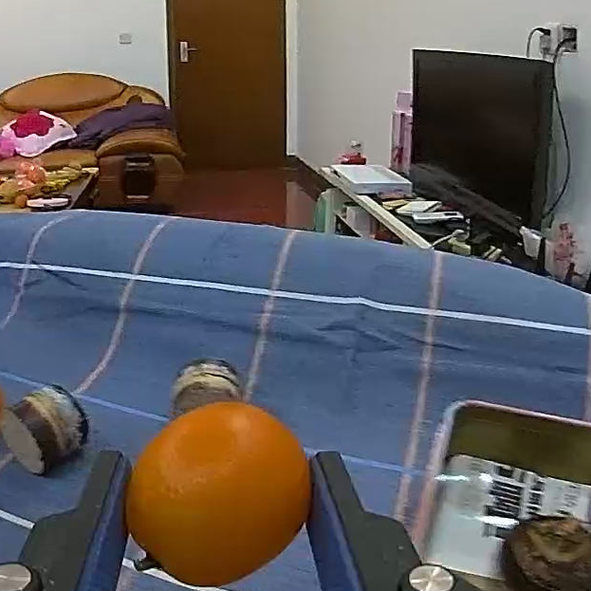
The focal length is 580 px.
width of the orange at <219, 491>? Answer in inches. 1.5
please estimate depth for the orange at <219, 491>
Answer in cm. 10.6
